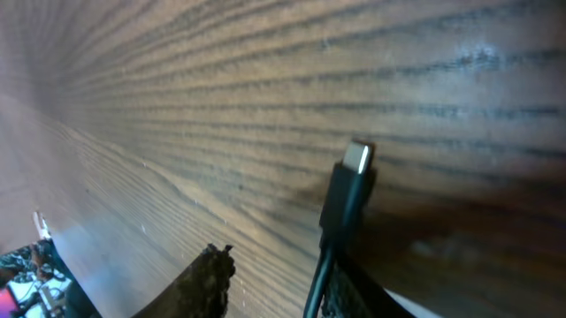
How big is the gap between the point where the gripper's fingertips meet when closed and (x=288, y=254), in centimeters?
2.3

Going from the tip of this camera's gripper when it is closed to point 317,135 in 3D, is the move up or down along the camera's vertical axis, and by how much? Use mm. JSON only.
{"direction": "up", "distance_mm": 42}

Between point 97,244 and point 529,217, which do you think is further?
point 97,244

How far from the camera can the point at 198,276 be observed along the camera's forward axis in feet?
0.232

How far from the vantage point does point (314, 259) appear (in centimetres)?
10.8

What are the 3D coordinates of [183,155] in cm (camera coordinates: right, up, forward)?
(-5.0, 0.1, 14.9)

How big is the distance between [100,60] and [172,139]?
0.083m

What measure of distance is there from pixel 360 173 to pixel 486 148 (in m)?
0.030

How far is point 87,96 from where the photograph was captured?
0.216m

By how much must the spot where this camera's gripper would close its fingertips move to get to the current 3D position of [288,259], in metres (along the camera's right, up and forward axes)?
(0.004, -0.007, 0.023)

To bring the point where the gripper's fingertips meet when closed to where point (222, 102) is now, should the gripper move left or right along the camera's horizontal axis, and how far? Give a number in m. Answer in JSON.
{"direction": "left", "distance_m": 0.023}

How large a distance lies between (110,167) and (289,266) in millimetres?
186

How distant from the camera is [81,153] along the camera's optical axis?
276 millimetres

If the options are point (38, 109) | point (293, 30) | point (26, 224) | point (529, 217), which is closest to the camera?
point (529, 217)

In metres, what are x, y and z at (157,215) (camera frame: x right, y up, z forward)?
(-0.084, -0.040, 0.197)

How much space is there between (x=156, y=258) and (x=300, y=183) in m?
0.181

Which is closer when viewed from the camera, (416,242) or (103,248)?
(416,242)

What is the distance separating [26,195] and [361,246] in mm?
850

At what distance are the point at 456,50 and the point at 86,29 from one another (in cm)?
20.8

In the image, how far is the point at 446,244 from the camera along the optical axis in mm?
74

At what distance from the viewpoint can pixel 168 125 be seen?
149 mm

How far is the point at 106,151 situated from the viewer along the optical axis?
0.227 meters

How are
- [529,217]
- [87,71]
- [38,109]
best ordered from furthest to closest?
[38,109] → [87,71] → [529,217]

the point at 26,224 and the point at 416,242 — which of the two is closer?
the point at 416,242

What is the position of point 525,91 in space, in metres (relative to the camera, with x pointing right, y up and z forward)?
(0.047, 0.013, 0.055)

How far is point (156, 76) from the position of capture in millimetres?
142

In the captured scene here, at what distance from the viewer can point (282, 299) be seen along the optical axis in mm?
130
